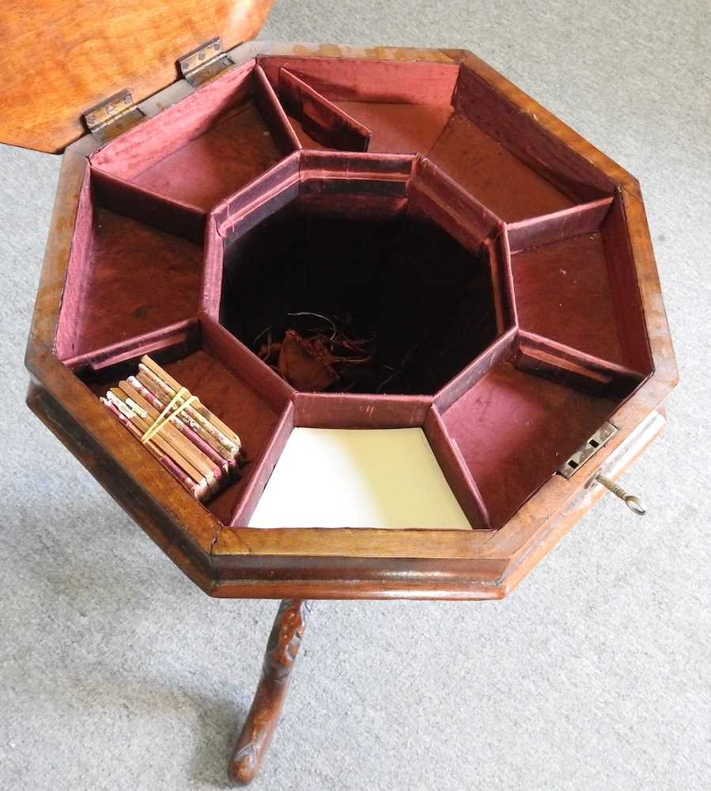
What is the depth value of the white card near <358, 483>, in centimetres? It's 71.3cm away.
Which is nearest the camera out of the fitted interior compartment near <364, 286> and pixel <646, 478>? Looks like the fitted interior compartment near <364, 286>.
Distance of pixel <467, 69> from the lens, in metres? 0.832m or so.
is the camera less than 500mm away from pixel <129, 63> No
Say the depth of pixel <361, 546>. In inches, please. About 25.9in from the camera.
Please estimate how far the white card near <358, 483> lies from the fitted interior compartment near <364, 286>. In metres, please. Approximately 0.244m.
